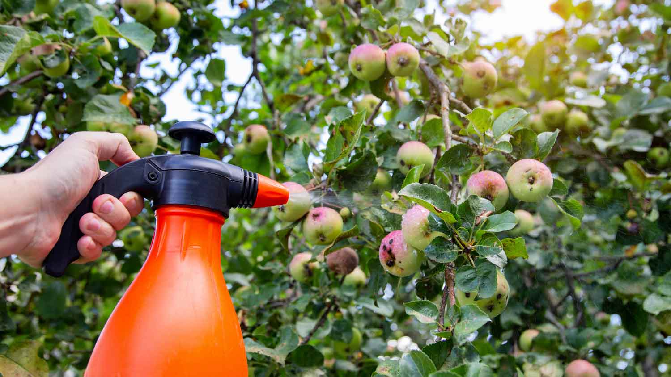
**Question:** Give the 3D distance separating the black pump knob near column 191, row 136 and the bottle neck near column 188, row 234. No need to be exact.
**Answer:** The distance from the black pump knob near column 191, row 136 to the bottle neck near column 188, row 234 is 9 centimeters.

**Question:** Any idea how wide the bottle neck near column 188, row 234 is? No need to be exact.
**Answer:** The real-world width of the bottle neck near column 188, row 234 is close to 5 centimeters.

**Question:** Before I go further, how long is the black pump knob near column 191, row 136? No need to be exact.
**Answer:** The real-world length of the black pump knob near column 191, row 136 comes to approximately 4 centimeters.

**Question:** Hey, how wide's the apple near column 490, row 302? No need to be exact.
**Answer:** A gripper closing on the apple near column 490, row 302 needs an opening of about 5 centimeters.

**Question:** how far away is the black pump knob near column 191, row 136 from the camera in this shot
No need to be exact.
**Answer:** The distance between the lens and the black pump knob near column 191, row 136 is 63 centimeters.

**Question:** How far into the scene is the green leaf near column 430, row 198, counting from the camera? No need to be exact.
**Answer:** The camera sees the green leaf near column 430, row 198 at a depth of 68 centimeters.

